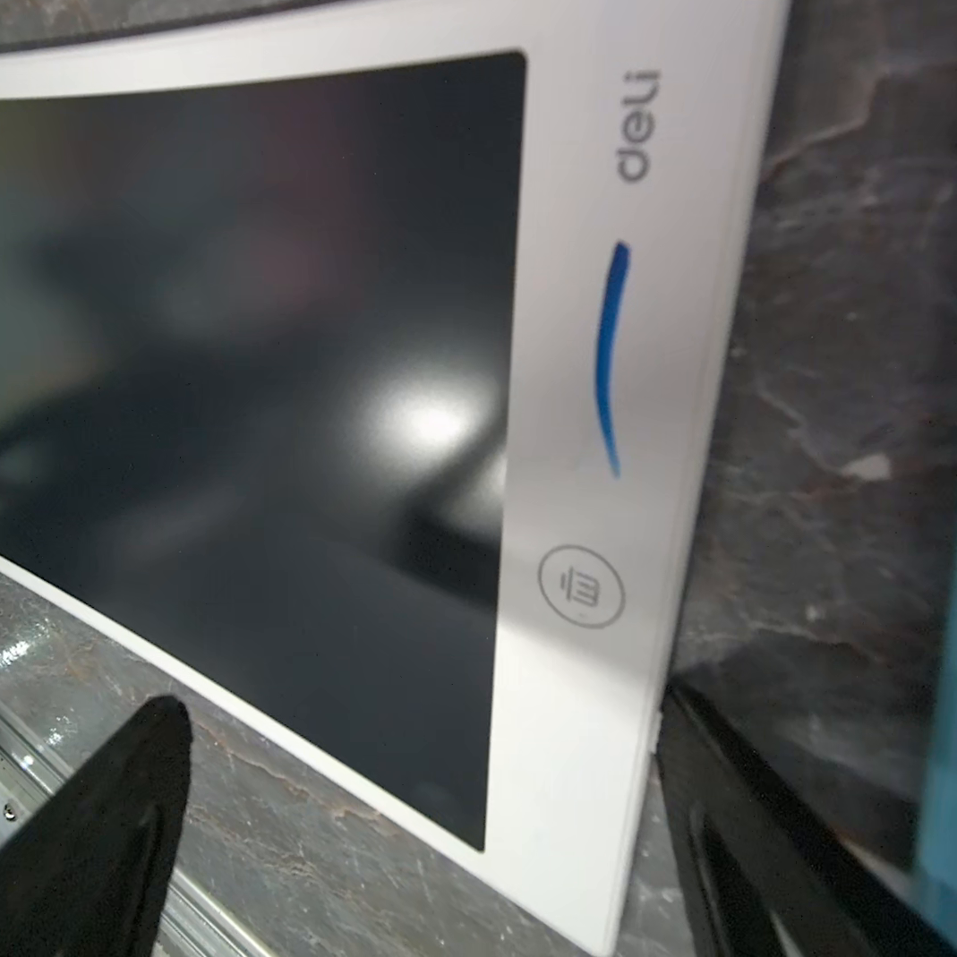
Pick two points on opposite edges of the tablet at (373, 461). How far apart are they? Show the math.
Physical span: about 15.9 cm
Endpoints: (304, 9), (433, 845)
Span in pixels = sqrt((433 - 304)^2 + (845 - 9)^2) = 846 px
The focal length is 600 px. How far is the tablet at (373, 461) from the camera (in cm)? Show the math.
Depth = focal length * physical span / span in pixels = 600 * 15.9 / 846 = 11.3 cm
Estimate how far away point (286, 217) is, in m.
0.105
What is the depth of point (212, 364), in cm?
12.6
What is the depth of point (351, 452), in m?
0.114
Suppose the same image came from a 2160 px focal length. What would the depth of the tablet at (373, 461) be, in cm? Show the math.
Depth = focal length * physical span / span in pixels = 2160 * 15.9 / 846 = 40.6 cm
